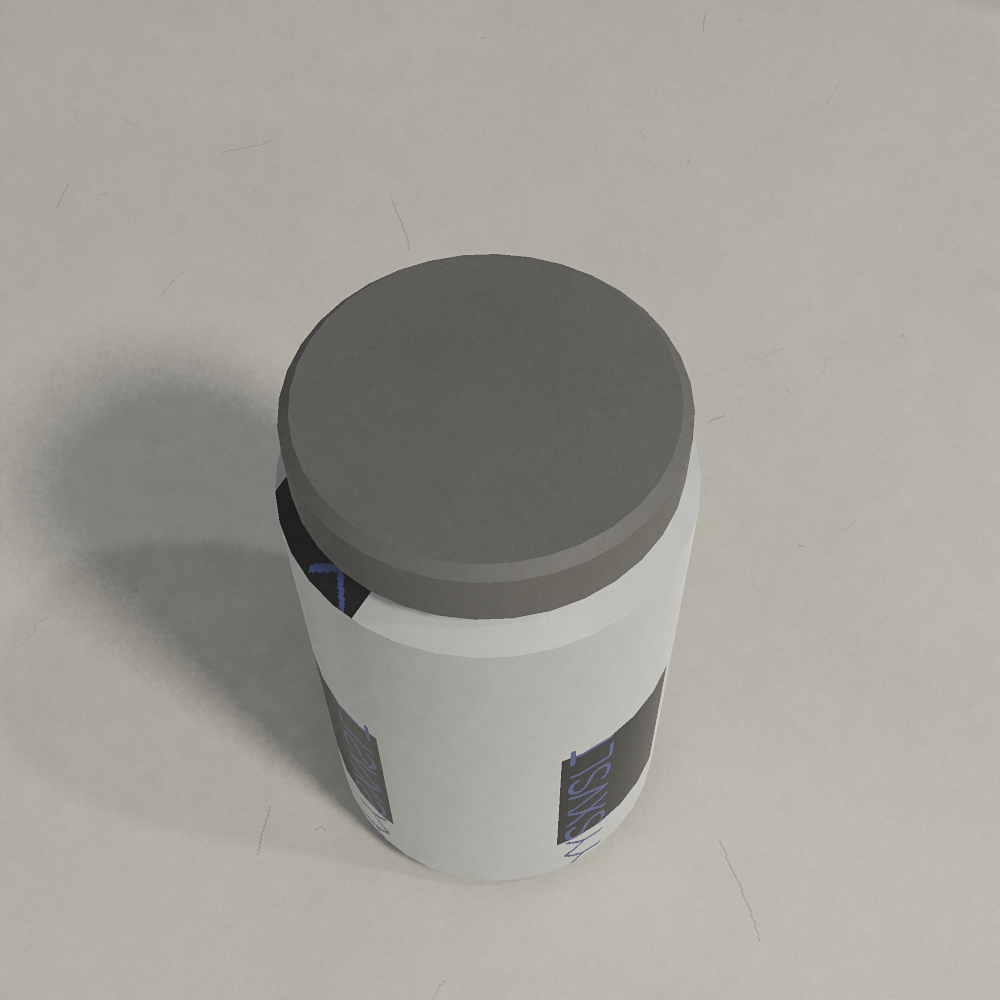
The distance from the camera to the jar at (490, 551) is 20.5 centimetres.
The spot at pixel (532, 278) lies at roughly 23.6 centimetres from the camera.
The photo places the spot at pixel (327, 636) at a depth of 23.8 centimetres.
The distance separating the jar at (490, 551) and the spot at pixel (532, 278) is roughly 5.6 centimetres.
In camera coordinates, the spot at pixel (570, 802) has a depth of 27.4 centimetres.
